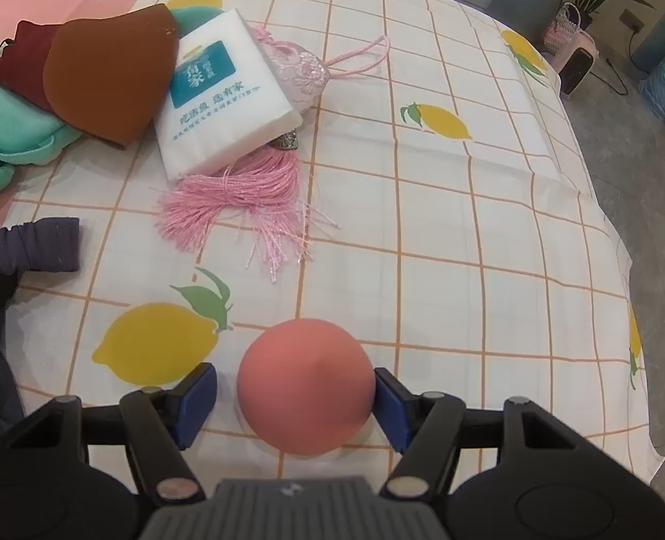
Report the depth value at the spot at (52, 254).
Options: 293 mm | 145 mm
145 mm
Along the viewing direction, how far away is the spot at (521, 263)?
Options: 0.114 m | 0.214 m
0.214 m
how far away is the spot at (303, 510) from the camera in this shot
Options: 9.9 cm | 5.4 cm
5.4 cm
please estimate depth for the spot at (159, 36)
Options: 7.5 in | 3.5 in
7.5 in
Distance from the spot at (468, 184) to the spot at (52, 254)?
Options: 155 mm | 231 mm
231 mm
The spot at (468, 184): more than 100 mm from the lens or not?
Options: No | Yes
Yes
